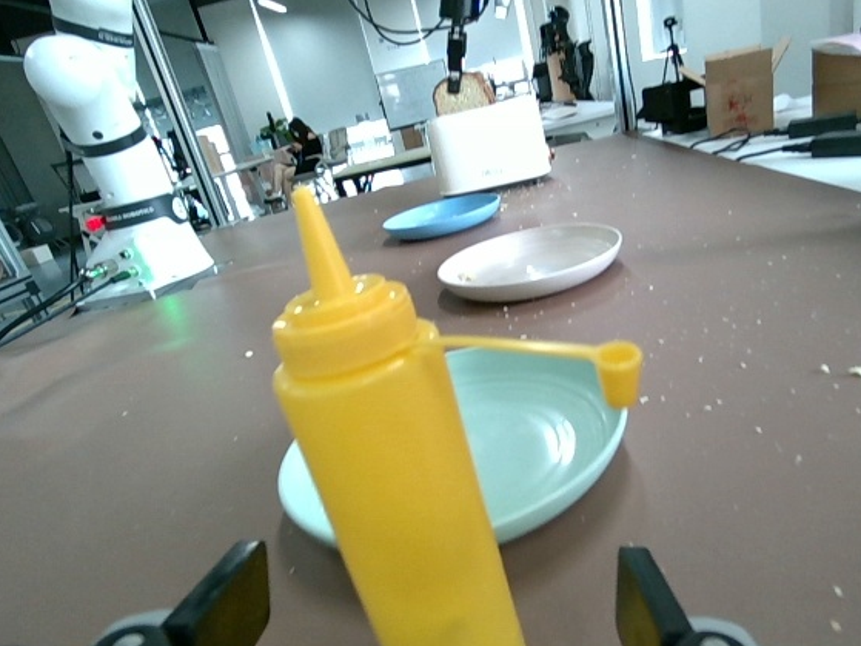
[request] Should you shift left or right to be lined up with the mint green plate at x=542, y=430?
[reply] right
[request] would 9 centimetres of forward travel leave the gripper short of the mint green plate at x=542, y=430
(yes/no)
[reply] yes
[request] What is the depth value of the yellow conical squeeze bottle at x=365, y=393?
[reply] 15 centimetres
